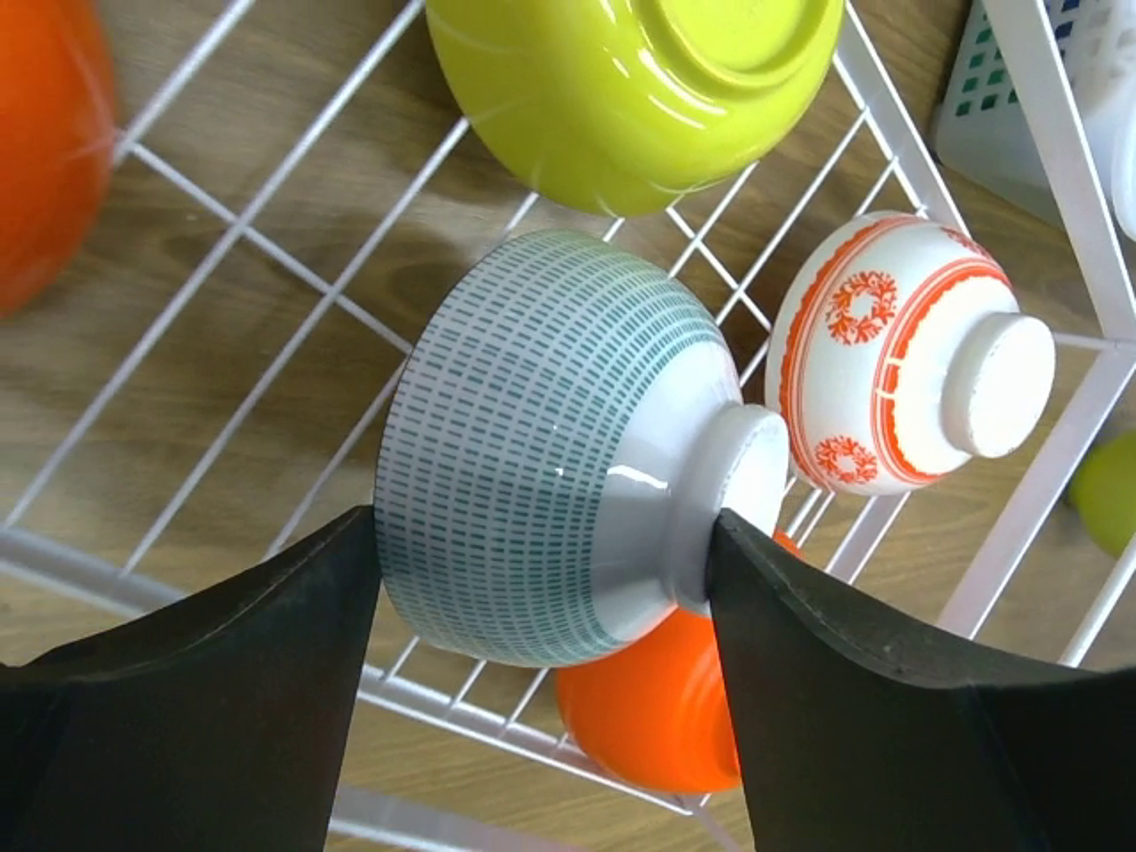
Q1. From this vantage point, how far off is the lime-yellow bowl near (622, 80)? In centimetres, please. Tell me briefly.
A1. Close to 15.1 centimetres.

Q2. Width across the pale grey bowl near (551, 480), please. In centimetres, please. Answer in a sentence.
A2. I'd put it at 7.4 centimetres.

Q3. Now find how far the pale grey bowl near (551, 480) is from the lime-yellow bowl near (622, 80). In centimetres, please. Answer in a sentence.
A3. I'd say 8.9 centimetres.

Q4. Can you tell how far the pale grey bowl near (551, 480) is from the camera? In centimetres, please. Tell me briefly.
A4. About 13.0 centimetres from the camera.

